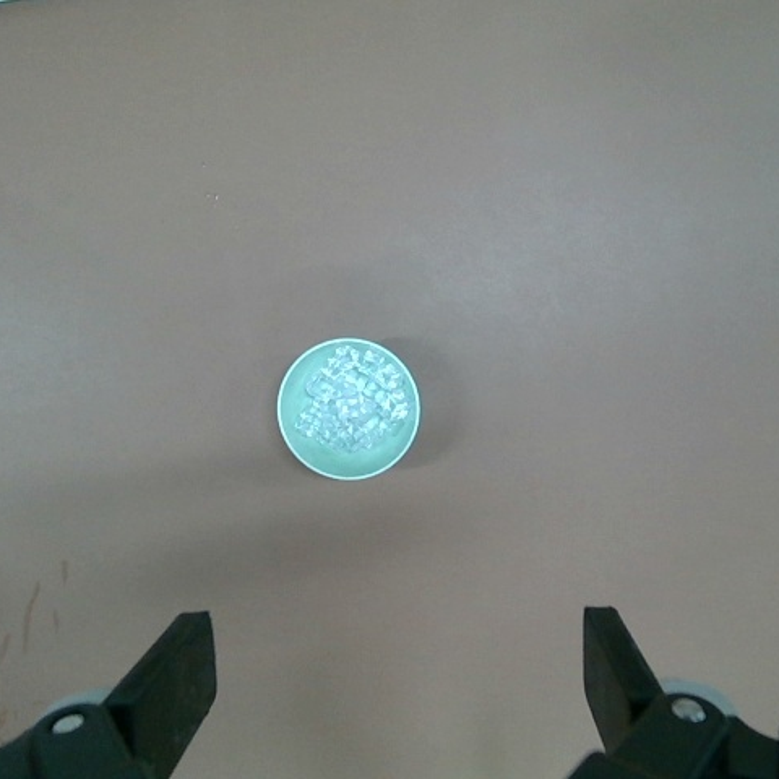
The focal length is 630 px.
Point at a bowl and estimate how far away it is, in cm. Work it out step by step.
Position in the image: (351, 409)
Opposite edges: (276, 408), (419, 408)
Size in pixels = 419 − 276 = 143 px
True size ≈ 13.7 cm
Depth = focal length × true size ÷ size in pixels = 630 × 13.7 ÷ 143 = 60.4 cm
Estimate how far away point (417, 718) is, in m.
0.672
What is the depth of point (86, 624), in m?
0.660
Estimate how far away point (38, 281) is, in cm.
62.9
